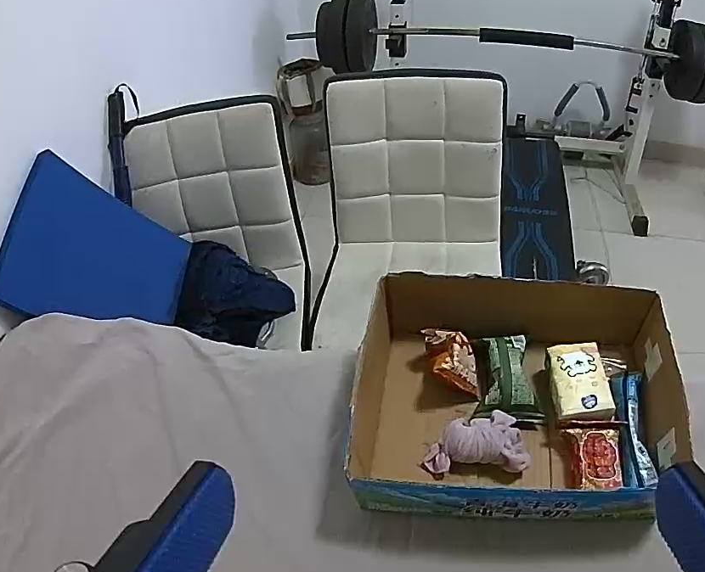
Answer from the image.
The open brown cardboard box near [403, 401] is at a depth of 588 mm.
The point at [33, 518] is at a depth of 508 mm.
The point at [634, 21] is at a depth of 1638 mm.
The point at [211, 285] is at a depth of 1071 mm.
The point at [594, 468] is at a depth of 466 mm.
The point at [532, 70] is at a depth of 1873 mm.
The estimated depth of the point at [448, 267] from the camera is 1172 mm.
